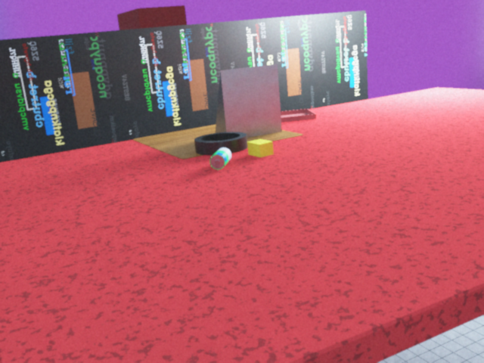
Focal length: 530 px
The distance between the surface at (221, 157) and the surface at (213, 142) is 11.2 centimeters.
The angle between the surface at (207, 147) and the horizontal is 90°.
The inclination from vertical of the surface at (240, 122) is 0°.
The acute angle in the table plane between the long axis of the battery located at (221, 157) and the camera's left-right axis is 79°.
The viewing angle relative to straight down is 75°.
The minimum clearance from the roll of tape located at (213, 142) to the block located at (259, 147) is 3.1 centimeters.
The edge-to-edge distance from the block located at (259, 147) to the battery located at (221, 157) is 5.0 centimeters.
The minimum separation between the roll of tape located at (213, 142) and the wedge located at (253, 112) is 3.0 centimeters.
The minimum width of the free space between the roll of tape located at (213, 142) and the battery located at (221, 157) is 5.7 centimeters.
